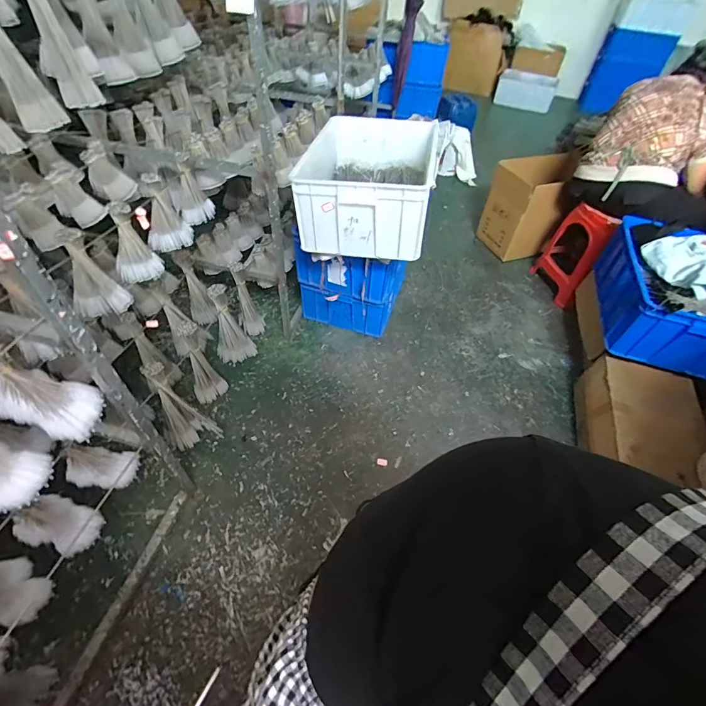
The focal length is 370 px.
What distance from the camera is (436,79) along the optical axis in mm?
2231

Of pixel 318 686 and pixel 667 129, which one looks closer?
pixel 318 686

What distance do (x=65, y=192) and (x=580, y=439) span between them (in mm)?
1834

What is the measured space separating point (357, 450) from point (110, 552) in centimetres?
79.9

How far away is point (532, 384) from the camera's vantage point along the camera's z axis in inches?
61.74

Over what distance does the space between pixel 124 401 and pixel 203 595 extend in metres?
0.619

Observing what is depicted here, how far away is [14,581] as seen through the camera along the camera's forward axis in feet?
2.836

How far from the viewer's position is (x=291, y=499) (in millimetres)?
1213

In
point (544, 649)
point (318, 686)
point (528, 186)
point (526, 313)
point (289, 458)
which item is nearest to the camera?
point (544, 649)

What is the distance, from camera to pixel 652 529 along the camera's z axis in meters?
0.144

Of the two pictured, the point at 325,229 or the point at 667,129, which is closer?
the point at 325,229

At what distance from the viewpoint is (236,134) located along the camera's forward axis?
1.327m

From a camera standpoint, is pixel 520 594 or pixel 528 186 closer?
pixel 520 594

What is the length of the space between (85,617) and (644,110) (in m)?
2.387

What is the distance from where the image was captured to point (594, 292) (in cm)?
153.5

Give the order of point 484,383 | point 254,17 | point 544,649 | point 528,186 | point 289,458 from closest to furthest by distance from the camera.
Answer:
point 544,649
point 254,17
point 289,458
point 484,383
point 528,186

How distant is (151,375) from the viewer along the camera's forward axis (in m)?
1.055

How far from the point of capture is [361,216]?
107.8 cm

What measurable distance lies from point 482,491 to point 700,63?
1.945 metres

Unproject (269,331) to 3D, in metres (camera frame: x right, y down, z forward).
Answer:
(-0.376, -0.097, 1.664)

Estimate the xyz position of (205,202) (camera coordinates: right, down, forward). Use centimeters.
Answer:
(-45.9, -46.6, 115.1)

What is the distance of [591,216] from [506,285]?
486 mm

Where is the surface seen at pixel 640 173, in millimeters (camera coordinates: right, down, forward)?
(1099, -686, 1416)
